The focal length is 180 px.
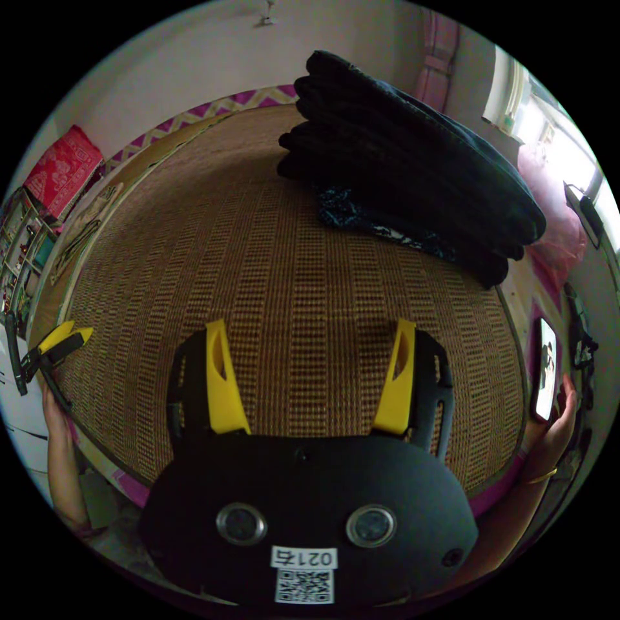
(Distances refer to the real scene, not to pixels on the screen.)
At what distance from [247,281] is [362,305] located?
14.8cm

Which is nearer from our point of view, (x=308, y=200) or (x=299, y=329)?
(x=299, y=329)

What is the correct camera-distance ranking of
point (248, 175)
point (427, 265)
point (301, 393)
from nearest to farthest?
point (301, 393), point (427, 265), point (248, 175)

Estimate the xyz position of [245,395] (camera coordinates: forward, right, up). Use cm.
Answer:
(17.8, -7.1, -8.5)

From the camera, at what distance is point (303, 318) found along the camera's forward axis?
0.208 m

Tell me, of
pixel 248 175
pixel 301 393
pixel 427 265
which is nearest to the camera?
pixel 301 393

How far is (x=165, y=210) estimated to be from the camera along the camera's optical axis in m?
0.305

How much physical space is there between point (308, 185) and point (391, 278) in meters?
0.243

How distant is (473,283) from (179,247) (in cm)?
49.4

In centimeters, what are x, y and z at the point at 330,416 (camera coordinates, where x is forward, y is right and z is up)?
(17.0, 1.9, -10.2)

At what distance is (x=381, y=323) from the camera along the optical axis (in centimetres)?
20.4

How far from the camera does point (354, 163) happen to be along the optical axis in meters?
0.191

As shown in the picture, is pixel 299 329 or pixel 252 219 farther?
pixel 252 219

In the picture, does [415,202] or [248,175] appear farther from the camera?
[248,175]

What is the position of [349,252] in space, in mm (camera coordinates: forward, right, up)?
(241, 50, 87)

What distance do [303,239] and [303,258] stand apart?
3.6cm

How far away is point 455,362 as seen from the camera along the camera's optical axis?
181 millimetres

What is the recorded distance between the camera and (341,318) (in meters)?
0.207

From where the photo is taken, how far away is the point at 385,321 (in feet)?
0.673

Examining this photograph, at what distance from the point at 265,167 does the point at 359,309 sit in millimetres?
401

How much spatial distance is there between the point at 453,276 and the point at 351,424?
253 millimetres

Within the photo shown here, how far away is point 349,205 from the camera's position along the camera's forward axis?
0.233 meters

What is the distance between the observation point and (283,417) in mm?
170
